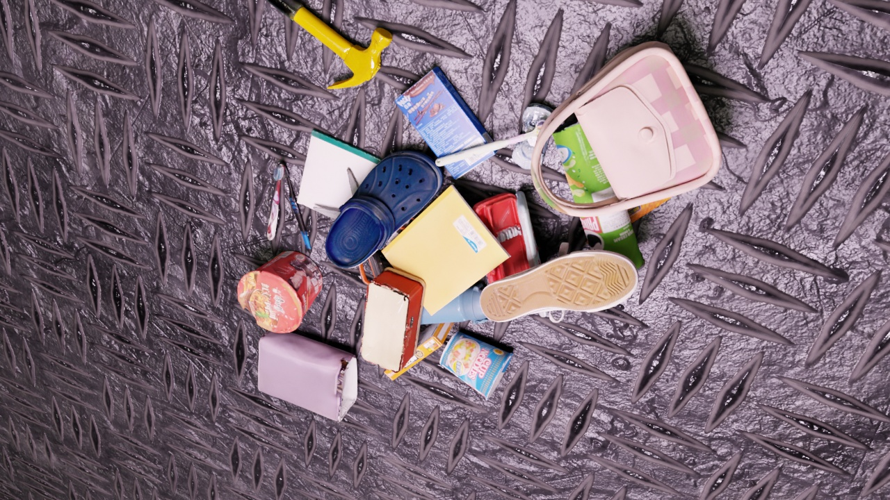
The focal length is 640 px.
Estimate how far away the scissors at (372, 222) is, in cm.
112.4
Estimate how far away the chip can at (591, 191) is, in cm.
92.1
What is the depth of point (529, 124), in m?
0.931
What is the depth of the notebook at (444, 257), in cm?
104.7
